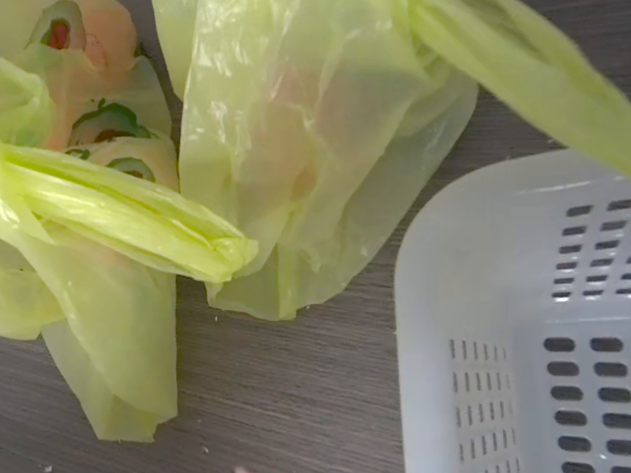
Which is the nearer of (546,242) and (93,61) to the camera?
(546,242)

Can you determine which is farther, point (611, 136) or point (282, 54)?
point (282, 54)

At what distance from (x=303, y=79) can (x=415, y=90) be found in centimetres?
3.2

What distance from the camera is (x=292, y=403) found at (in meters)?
0.30

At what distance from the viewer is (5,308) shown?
0.644 ft

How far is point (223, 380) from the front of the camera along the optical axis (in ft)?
1.02

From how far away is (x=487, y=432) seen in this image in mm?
214

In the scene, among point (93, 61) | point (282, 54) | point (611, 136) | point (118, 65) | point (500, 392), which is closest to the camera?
point (611, 136)

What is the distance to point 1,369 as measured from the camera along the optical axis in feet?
1.16

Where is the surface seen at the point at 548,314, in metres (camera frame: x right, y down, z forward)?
(0.094, 0.031, 0.272)

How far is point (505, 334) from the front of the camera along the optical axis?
0.851ft

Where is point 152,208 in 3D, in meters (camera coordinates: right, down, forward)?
(-0.057, -0.009, 0.177)

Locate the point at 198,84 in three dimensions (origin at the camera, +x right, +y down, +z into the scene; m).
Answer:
(-0.041, -0.050, 0.180)

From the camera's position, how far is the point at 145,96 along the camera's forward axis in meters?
0.32

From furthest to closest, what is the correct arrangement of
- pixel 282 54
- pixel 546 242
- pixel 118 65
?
1. pixel 118 65
2. pixel 546 242
3. pixel 282 54

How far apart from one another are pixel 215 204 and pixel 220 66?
0.169ft

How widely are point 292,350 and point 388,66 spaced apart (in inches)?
7.23

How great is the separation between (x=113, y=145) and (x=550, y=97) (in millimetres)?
199

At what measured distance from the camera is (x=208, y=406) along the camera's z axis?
0.31m

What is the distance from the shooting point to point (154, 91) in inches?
13.03

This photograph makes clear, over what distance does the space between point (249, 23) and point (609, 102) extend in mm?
93

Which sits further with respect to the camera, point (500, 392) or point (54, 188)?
point (500, 392)

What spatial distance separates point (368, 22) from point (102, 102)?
0.20 metres
